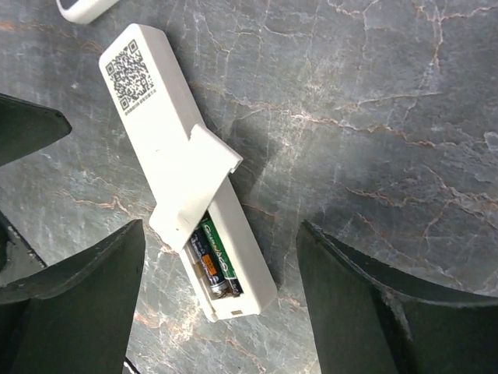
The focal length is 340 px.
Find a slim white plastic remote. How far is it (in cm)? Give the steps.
Pixel: (187, 160)
Opposite edges: (141, 25), (236, 316)
Apparent size = sqrt((236 - 141)^2 + (316 - 25)^2) = 306 px
Physical size ≈ 14.6 cm
Depth = focal length * physical size / apparent size = 340 * 14.6 / 306 = 16.2 cm
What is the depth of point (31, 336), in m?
0.061
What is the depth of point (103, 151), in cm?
21.9
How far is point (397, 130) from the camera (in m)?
0.126
